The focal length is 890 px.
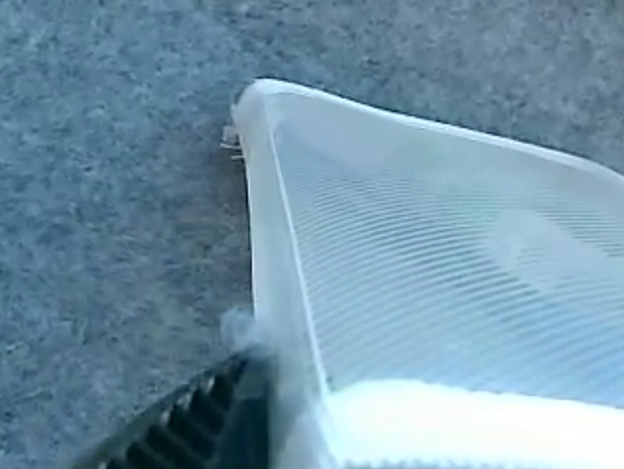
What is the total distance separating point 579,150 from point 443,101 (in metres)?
0.050

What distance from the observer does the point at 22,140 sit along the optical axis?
29.9 cm

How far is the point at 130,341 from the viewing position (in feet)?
0.916

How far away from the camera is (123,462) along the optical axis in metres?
0.104

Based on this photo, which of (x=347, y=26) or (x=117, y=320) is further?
(x=347, y=26)

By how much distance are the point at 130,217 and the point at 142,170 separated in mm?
17

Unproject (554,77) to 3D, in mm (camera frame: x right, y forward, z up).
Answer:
(87, 320, 56)

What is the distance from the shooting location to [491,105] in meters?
0.314

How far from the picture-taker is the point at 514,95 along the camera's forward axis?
1.037 ft

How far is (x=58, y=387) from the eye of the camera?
273 mm

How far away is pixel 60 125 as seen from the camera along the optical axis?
301mm

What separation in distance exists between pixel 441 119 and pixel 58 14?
0.140 metres

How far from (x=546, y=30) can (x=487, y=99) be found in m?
0.037

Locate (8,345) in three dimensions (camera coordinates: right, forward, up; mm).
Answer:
(-94, 276, -34)

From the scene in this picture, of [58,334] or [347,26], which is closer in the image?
[58,334]

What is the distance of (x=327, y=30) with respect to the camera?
316 millimetres

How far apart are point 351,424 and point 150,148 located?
0.713 feet

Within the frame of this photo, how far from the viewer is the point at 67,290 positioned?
283 mm

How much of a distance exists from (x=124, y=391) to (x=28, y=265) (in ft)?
0.170

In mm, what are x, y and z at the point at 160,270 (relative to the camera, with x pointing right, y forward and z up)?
(-49, 287, -12)
